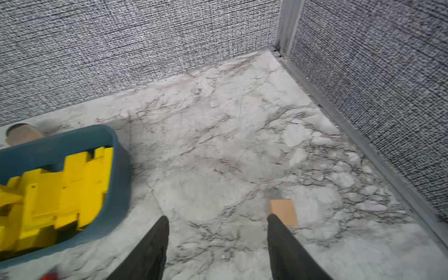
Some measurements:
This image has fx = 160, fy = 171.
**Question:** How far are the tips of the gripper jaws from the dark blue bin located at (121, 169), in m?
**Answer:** Estimated at 0.214 metres.

